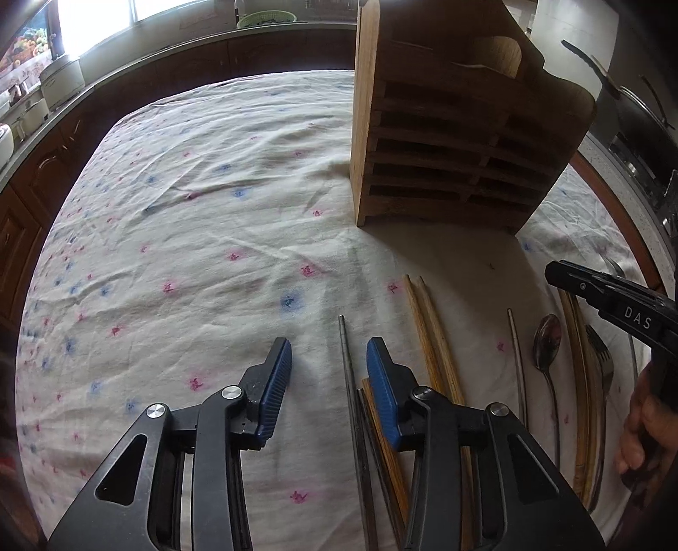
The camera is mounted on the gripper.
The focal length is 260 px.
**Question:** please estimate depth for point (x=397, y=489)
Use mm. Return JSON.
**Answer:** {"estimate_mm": 89}

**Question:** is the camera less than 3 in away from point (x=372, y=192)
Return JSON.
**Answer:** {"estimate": false}

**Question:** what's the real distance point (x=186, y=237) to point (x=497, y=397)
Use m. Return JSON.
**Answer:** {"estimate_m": 0.217}

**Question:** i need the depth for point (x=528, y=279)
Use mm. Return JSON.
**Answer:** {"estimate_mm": 152}

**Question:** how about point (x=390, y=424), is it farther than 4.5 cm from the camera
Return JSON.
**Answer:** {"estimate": true}

